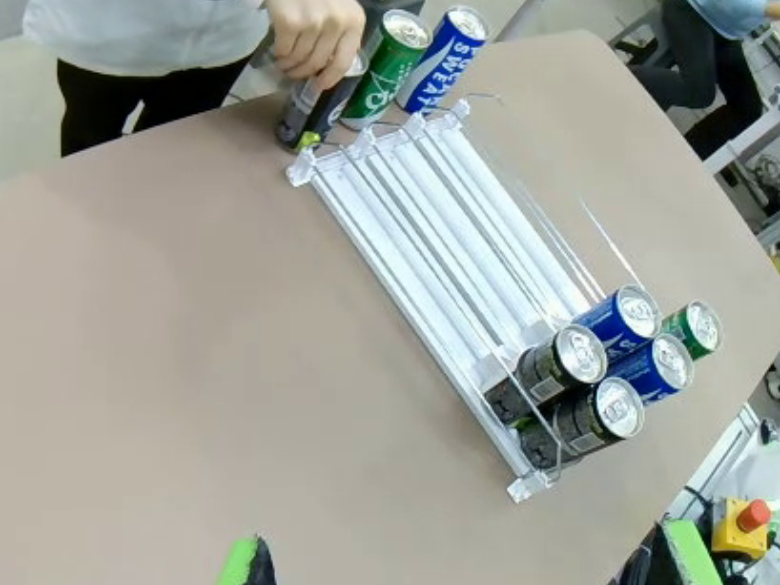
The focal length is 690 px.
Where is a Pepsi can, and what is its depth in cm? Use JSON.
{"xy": [660, 370], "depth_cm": 56.4}
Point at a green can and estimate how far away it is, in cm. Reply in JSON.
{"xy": [693, 324], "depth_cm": 61.0}
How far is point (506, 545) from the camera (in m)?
0.596
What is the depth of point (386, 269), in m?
0.641
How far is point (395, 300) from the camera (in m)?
0.641
